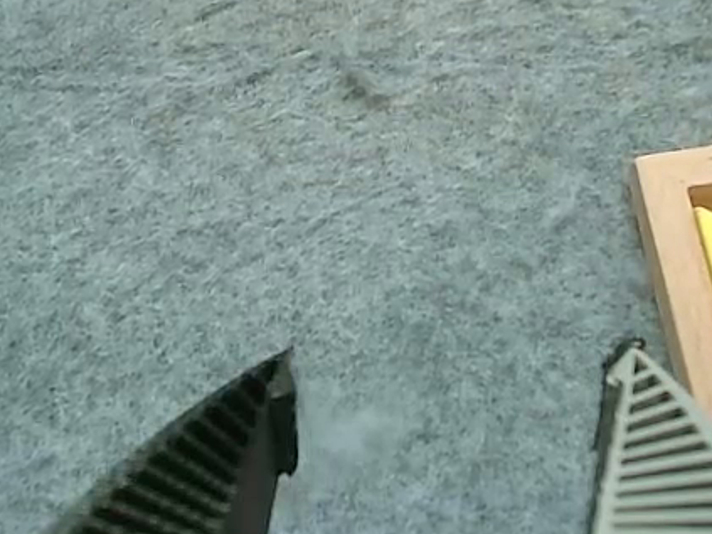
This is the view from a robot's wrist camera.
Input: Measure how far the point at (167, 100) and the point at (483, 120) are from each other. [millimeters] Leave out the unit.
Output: 87
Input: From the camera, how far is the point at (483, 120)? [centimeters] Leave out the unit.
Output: 19.4
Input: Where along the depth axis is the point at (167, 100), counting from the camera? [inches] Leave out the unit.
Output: 8.3
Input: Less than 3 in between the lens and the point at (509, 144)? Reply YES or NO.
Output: NO.
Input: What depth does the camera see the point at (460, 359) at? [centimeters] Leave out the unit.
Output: 17.5
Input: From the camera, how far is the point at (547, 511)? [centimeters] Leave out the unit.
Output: 16.3
